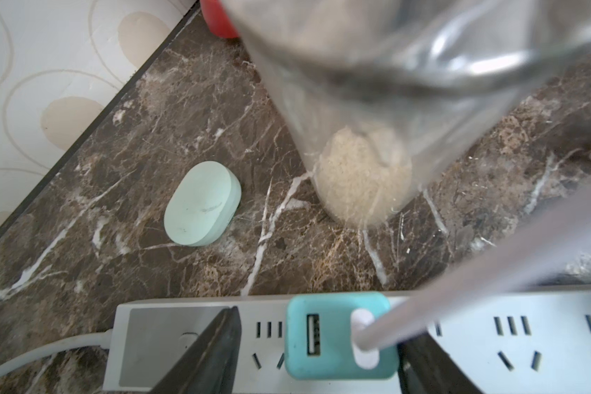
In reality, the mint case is 4 cm wide.
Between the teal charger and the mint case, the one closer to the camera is the teal charger.
